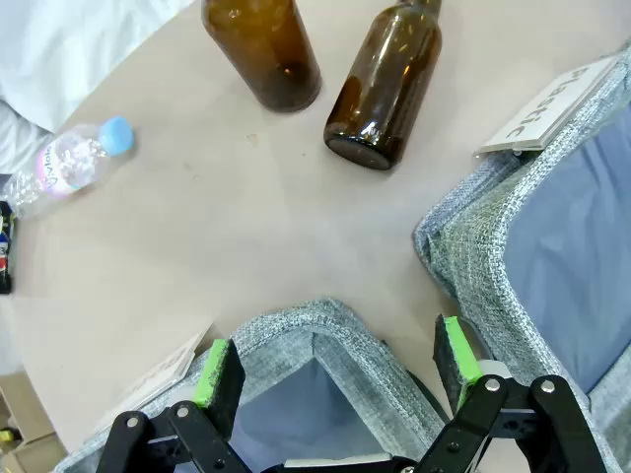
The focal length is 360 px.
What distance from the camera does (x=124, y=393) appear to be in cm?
27.4

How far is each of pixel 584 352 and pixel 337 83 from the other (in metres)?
0.29

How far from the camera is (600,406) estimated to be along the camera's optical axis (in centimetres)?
19.3

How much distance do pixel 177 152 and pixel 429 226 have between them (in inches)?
8.38

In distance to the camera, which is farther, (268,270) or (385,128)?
(268,270)

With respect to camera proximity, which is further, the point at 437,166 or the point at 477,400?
the point at 437,166

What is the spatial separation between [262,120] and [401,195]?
0.409ft

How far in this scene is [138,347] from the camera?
27.5 cm

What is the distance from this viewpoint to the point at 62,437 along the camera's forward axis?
11.18 inches

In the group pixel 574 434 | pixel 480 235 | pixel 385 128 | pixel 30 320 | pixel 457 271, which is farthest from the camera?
pixel 30 320

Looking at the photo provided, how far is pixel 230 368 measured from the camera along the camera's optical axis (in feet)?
0.41

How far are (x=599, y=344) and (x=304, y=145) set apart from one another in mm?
282

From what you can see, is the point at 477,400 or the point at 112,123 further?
the point at 112,123

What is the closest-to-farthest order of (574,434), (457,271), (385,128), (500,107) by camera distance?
1. (574,434)
2. (457,271)
3. (385,128)
4. (500,107)

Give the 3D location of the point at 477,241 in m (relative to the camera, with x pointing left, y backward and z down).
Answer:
(-0.067, -0.137, 0.000)

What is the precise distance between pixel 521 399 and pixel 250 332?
0.14 m

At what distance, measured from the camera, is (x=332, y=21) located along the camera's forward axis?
273 millimetres

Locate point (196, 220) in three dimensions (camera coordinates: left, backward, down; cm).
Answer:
(9.5, -27.6, -1.7)

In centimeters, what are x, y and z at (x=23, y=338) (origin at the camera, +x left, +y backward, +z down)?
(33.9, -30.3, 11.2)

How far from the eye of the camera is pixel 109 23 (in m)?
0.28

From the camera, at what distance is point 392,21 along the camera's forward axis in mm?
214

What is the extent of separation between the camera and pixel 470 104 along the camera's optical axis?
0.25 metres

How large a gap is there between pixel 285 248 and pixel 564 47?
0.31 metres
